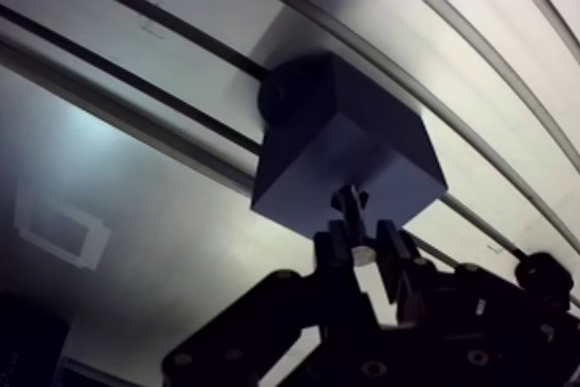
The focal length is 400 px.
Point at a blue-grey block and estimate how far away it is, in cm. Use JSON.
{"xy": [347, 139], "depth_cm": 17.6}
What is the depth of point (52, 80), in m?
0.229
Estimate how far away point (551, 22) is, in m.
0.190
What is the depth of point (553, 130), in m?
0.246
